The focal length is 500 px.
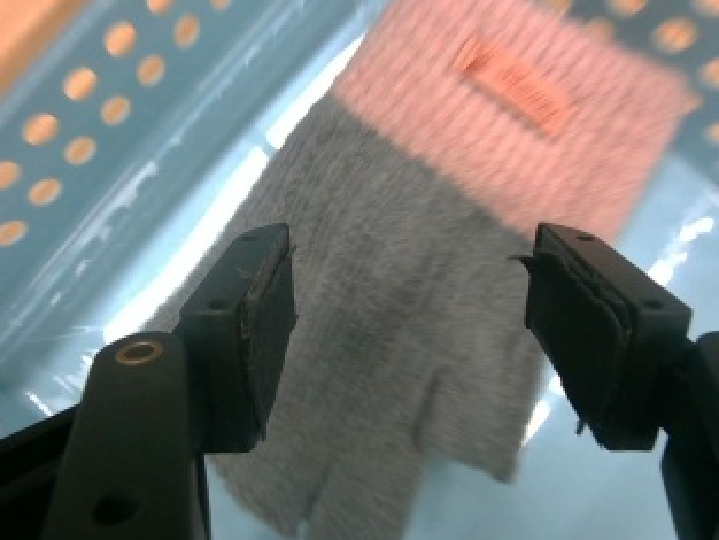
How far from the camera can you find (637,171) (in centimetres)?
14.9

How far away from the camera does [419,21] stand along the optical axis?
0.519ft

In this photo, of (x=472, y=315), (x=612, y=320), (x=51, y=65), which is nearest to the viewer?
(x=612, y=320)

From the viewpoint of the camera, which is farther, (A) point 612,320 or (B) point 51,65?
(B) point 51,65

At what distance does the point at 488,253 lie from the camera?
0.153 meters

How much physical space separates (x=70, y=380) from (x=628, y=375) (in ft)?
0.525

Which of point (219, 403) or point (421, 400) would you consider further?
point (421, 400)

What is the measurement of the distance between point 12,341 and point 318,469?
0.345 ft

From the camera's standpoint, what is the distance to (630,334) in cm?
7.1

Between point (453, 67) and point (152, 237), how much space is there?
110 millimetres

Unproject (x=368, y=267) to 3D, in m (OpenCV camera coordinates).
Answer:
(0.003, -0.001, 0.154)

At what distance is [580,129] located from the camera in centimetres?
14.9

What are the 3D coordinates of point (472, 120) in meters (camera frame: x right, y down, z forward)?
(0.035, -0.046, 0.154)

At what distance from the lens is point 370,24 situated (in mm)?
166

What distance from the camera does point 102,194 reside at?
0.160 meters

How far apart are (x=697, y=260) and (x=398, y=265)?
0.313ft

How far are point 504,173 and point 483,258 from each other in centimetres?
2.7

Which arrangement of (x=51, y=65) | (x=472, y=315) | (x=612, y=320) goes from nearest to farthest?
1. (x=612, y=320)
2. (x=51, y=65)
3. (x=472, y=315)

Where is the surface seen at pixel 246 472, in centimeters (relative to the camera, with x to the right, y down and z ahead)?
(-3.5, 6.3, 15.6)

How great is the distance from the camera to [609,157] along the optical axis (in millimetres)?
149

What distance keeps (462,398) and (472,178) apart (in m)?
0.068

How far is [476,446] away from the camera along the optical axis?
151mm

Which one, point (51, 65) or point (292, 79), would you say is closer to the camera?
point (51, 65)
